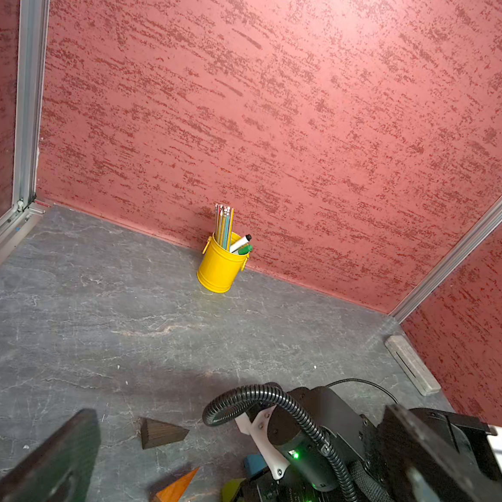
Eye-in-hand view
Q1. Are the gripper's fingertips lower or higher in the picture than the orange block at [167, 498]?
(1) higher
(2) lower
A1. (1) higher

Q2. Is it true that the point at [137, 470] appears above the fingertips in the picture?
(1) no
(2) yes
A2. (1) no

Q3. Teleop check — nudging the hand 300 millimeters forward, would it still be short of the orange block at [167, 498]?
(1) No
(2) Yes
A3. (1) No

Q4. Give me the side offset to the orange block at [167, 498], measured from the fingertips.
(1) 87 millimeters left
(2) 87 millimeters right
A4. (1) 87 millimeters left

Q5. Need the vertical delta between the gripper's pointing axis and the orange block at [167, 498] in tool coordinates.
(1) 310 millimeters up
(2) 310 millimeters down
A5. (2) 310 millimeters down

